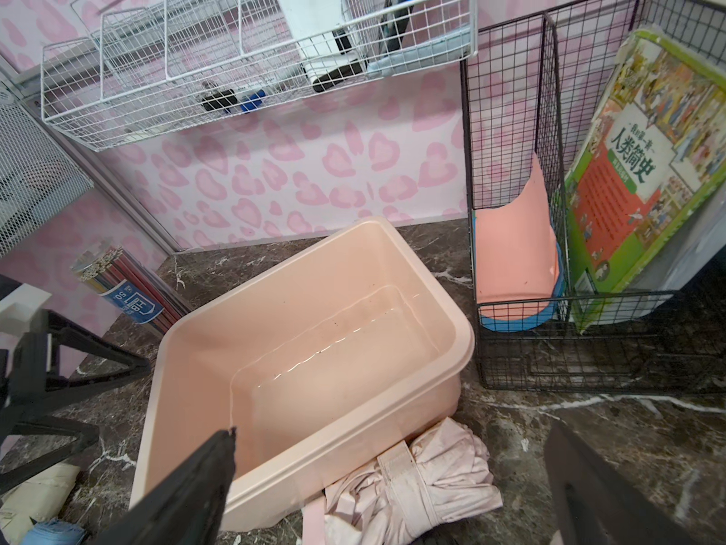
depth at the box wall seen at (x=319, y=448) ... 22.2 centimetres
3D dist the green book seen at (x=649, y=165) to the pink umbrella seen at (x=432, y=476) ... 32.1 centimetres
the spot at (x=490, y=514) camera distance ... 27.3 centimetres
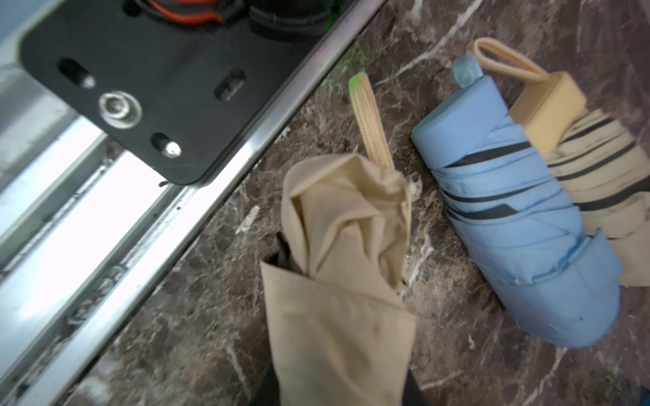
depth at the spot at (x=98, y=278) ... 9.6 centimetres
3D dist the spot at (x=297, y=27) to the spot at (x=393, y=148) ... 7.7 centimetres
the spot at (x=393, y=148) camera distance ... 13.6 centimetres
